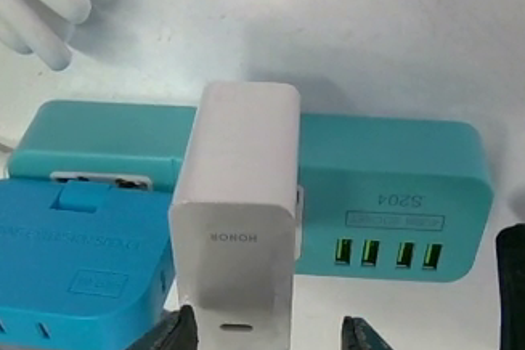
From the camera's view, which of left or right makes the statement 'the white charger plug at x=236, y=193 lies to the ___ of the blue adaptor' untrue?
left
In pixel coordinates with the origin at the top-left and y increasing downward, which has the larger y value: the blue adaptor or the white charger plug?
the blue adaptor
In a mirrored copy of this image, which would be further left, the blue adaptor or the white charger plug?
the white charger plug
